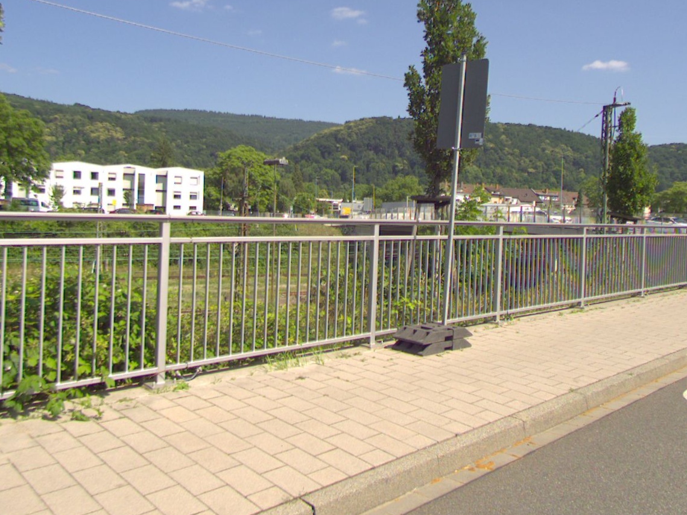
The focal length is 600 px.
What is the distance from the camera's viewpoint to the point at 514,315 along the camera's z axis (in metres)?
8.42

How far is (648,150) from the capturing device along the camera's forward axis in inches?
553

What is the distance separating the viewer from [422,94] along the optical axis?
9175mm

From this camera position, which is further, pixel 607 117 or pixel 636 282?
pixel 607 117

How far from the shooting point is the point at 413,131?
373 inches

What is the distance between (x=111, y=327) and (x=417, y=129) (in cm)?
3700

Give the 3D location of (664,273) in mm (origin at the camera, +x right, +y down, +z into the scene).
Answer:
(6285, 282, 12167)

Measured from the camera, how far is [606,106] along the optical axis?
114 ft

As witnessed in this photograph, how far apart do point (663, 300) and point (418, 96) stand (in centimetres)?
561

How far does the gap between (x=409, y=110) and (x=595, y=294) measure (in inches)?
175

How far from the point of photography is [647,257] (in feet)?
37.7

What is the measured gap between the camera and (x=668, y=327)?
8.21m

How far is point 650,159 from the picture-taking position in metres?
14.1

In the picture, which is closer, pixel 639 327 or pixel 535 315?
pixel 639 327

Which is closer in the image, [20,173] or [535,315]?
[535,315]

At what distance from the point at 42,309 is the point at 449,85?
4.57 m

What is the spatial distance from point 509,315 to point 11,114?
79.7 meters

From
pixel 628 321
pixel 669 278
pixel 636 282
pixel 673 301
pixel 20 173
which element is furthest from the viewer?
pixel 20 173

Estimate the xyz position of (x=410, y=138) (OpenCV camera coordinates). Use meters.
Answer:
(1.04, -1.80, 9.35)

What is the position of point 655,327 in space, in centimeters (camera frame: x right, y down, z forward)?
(406, 87, 812)

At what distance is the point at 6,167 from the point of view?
228 feet

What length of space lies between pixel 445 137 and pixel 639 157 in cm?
941

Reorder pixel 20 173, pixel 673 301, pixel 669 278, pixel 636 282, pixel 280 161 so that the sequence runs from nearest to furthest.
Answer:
pixel 673 301, pixel 636 282, pixel 669 278, pixel 280 161, pixel 20 173
